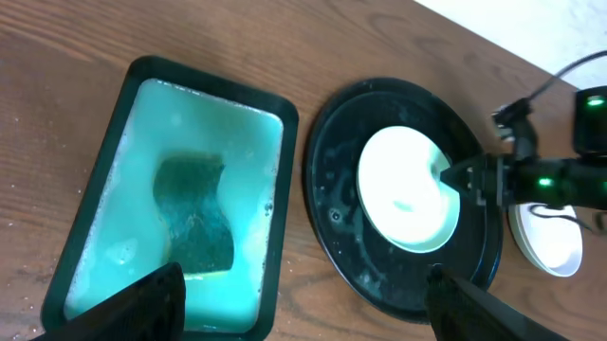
Operator: Find the distance between the sponge at pixel (193,213) and point (465,300).
[A] 17.2 centimetres
[B] 29.7 centimetres
Robot: B
Operator: What's the range from the camera to the sponge at pixel (193,213)?
[A] 16.2 centimetres
[B] 8.0 centimetres
[C] 32.6 centimetres
[D] 4.0 centimetres
Robot: C
Operator: What's the as-the-crow-flies distance from point (150,196) to point (466,175)?
[A] 76.6 centimetres
[B] 10.2 centimetres
[C] 39.2 centimetres
[D] 20.0 centimetres
Robot: C
Operator: How far would I have to move to get from point (62,154) to point (191,72) in a straight line?
[A] 15.1 centimetres
[B] 7.7 centimetres
Robot: A
Operator: Measure how far point (35,306) and point (140,40) are from each other.
[A] 123.0 centimetres
[B] 59.4 centimetres
[C] 254.6 centimetres
[D] 28.7 centimetres
Robot: D
Operator: distance camera point (191,72)
[A] 34.4 centimetres
[B] 8.0 centimetres
[C] 3.9 centimetres
[D] 16.6 centimetres
Robot: A
Operator: Tell me the distance from the viewpoint to point (35,306).
[A] 51.6 centimetres
[B] 205.2 centimetres
[C] 25.8 centimetres
[D] 102.9 centimetres
Robot: C
Operator: Measured from the camera, is point (140,40) farther than point (466,175)?
[A] Yes
[B] No
Robot: B
